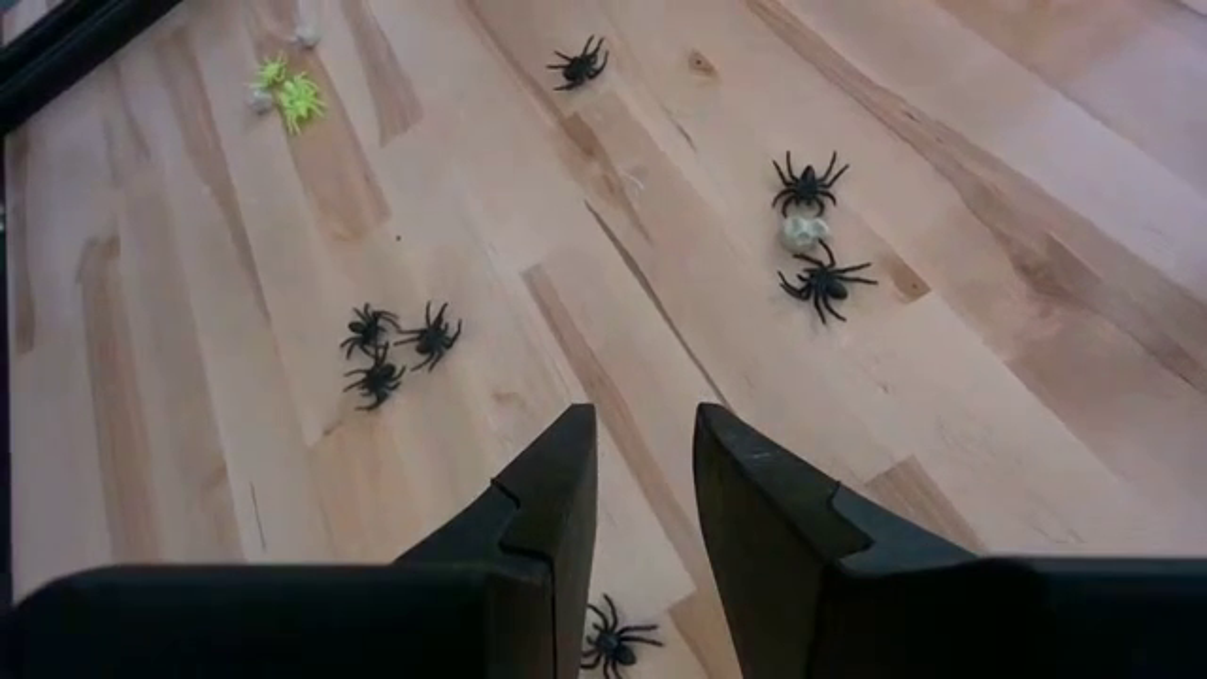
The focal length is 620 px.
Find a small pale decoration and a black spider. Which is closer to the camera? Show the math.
Small pale decoration: at (802, 229), depth ≈ 24.4 cm
Black spider: at (613, 647), depth ≈ 21.8 cm
Compare the depths: 21.8 < 24.4
Closer to the camera: black spider
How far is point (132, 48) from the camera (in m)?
0.486
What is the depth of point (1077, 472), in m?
0.191
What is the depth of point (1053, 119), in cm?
23.2
